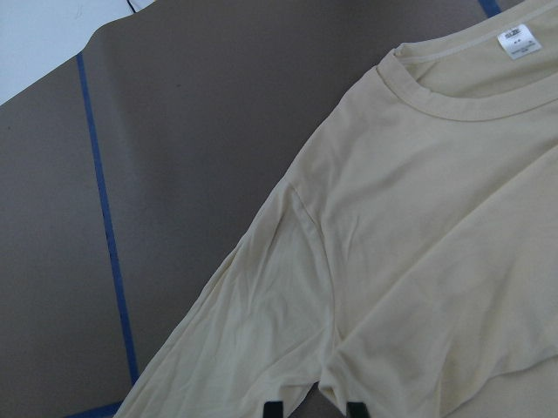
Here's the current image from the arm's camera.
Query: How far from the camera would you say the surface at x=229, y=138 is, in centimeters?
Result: 38.0
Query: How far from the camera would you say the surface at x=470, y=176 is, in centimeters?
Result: 29.2
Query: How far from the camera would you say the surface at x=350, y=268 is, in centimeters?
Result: 31.5
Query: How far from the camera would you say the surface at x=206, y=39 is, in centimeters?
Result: 41.2
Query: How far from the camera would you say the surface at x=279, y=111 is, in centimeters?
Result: 36.4
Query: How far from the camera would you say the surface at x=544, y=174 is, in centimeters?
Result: 27.3
